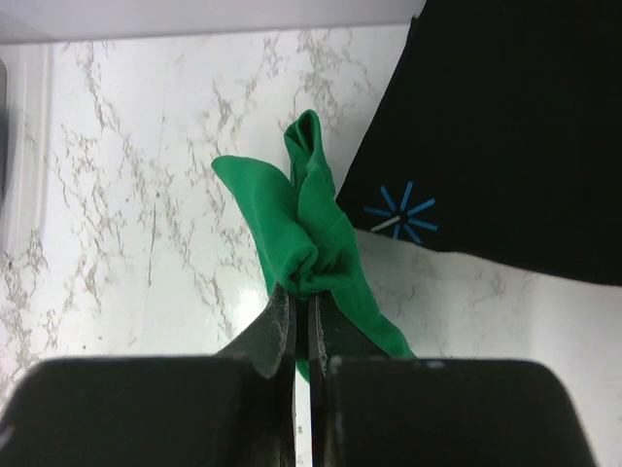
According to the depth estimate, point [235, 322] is 14.9 in from the camera.
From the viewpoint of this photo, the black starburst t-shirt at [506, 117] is 10.2 in away.
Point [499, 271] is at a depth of 13.1 in.
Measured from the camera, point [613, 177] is 9.5 in away.
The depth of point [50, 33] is 17.0 in.
